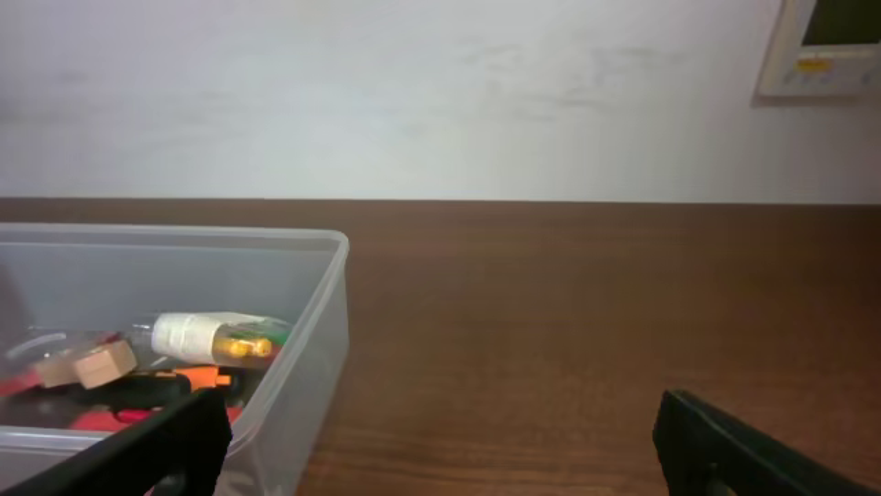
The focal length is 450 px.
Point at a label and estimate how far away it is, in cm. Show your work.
Pixel: (185, 331)
Edge pixels: (179, 357), (191, 315)
Size in pixels = sqrt((191 - 179)^2 + (357 - 315)^2) = 44 px
True size ≈ 2.9 cm
Depth = focal length * true size / size in pixels = 450 * 2.9 / 44 = 29.7 cm
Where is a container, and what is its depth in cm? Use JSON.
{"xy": [90, 276], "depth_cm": 36.4}
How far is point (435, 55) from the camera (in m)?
0.539
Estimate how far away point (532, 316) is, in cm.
39.9
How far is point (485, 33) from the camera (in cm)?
52.3
